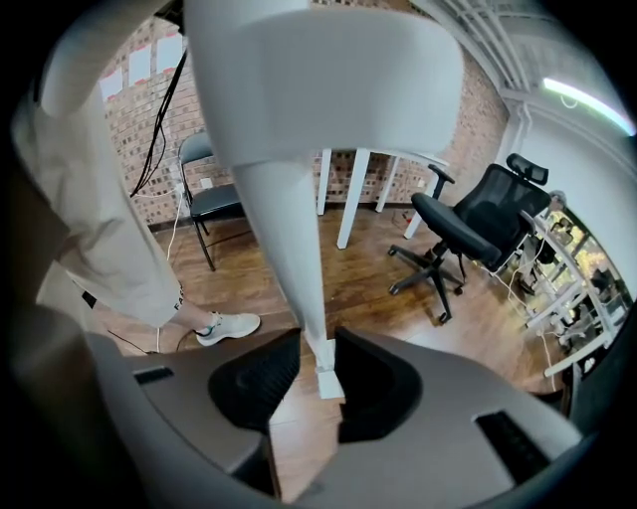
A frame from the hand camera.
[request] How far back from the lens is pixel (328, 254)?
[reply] Roughly 1.086 m from the viewpoint.
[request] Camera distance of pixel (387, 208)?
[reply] 1.783 m, roughly.
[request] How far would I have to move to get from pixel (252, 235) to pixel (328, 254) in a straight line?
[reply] Just about 0.642 m.
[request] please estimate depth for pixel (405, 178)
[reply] 1.526 m or so.
